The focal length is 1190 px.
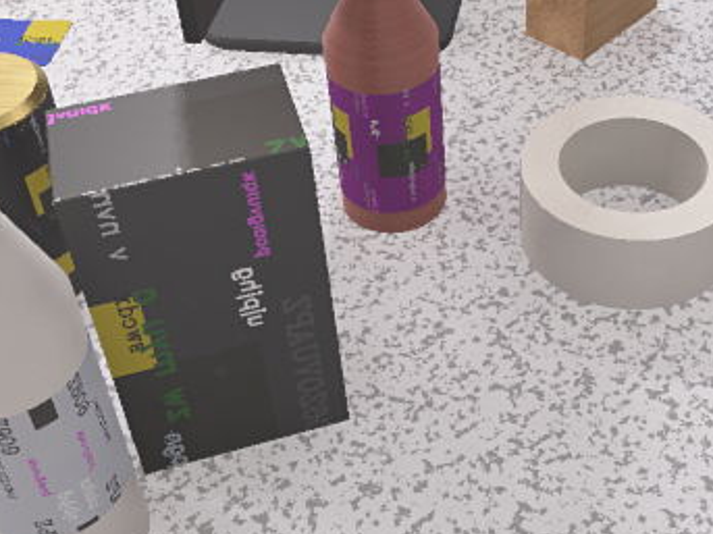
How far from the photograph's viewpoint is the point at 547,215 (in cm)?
58.0

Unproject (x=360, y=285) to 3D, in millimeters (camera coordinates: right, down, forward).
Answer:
(2, 10, 622)

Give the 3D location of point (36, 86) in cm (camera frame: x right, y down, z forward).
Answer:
(-14.8, -8.4, 56.2)

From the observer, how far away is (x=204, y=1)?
1.794ft

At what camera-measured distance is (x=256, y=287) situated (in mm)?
488

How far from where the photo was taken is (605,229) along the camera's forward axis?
566 mm

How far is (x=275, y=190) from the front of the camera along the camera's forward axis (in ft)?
1.50

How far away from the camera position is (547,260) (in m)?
0.60

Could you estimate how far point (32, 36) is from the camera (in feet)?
2.68

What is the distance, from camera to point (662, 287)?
581 millimetres

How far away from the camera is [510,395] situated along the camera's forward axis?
0.56m
